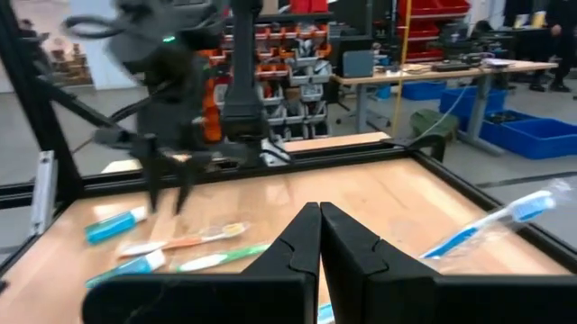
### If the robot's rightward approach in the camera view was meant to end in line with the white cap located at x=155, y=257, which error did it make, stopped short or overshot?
Overshot

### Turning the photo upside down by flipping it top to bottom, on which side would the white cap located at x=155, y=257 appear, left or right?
Left

